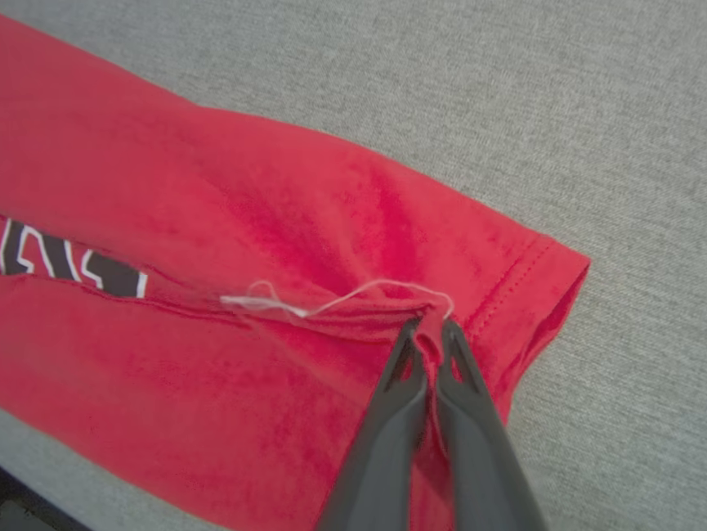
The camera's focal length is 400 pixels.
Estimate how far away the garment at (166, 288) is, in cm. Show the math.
True size ≈ 13.2 cm
Edges: (84, 455), (252, 116)
Apparent size = √((252 − 84)² + (455 − 116)²) = 378 px
Depth = focal length × true size ÷ apparent size = 400 × 13.2 ÷ 378 = 14.0 cm
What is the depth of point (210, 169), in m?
0.138
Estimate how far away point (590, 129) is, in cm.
14.1
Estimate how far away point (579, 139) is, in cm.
14.1
